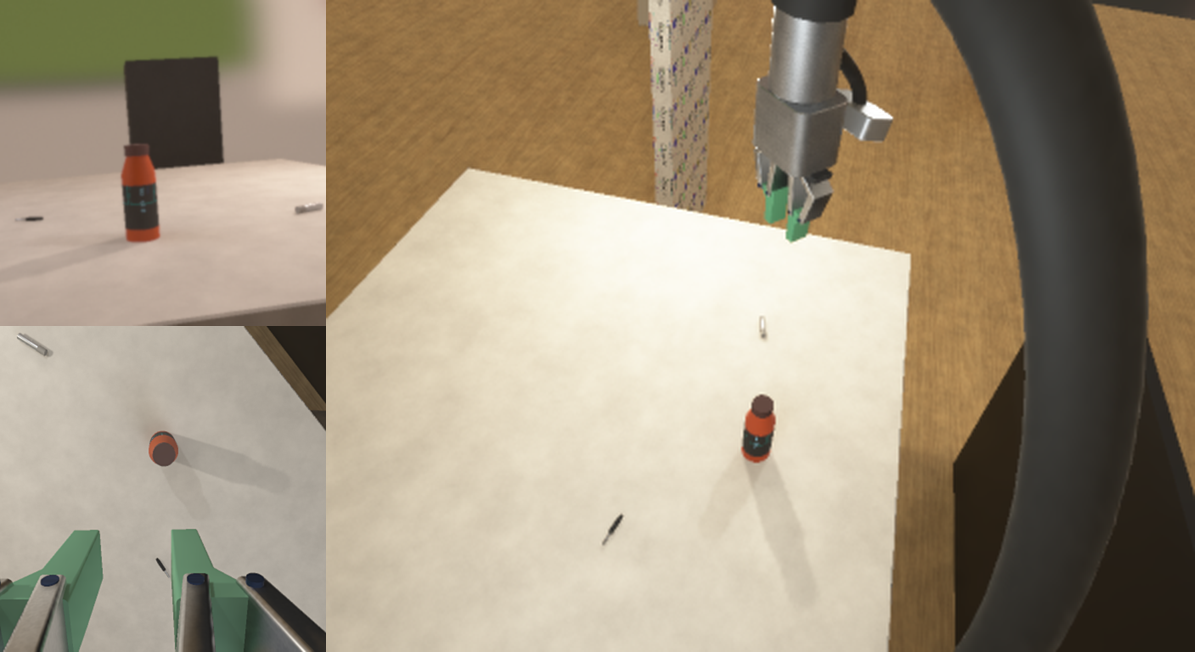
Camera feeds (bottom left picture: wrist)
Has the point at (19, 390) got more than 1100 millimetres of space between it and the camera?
No
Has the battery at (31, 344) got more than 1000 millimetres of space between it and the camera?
No
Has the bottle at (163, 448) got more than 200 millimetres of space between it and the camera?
Yes
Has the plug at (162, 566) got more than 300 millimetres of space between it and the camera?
Yes
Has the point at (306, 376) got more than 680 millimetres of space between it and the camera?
Yes
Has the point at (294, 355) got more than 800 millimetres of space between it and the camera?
Yes
